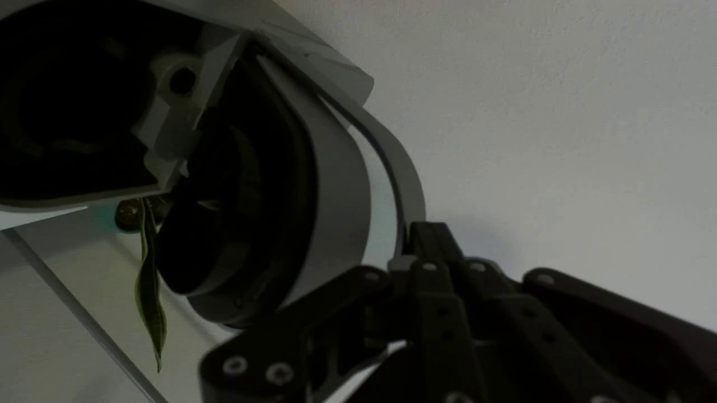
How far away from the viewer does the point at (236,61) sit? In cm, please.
22.0 centimetres.
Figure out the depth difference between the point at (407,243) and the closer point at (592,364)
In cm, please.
8.8 centimetres.
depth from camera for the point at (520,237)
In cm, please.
67.6 centimetres.
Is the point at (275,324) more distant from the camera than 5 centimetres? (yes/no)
Yes.
